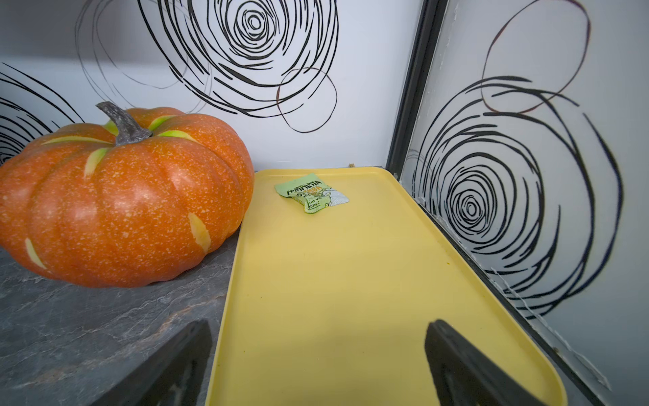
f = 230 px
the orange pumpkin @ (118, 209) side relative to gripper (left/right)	left
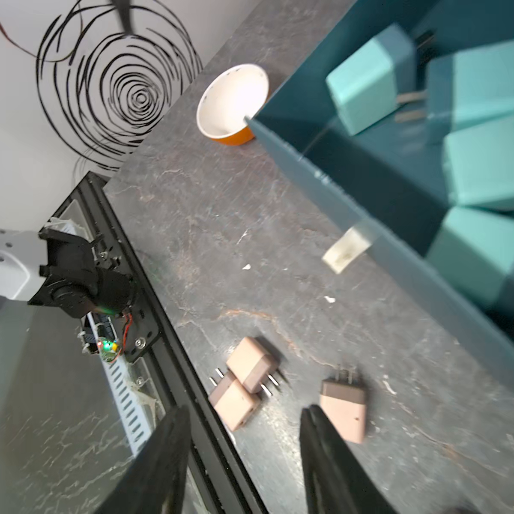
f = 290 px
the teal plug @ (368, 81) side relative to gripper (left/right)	right
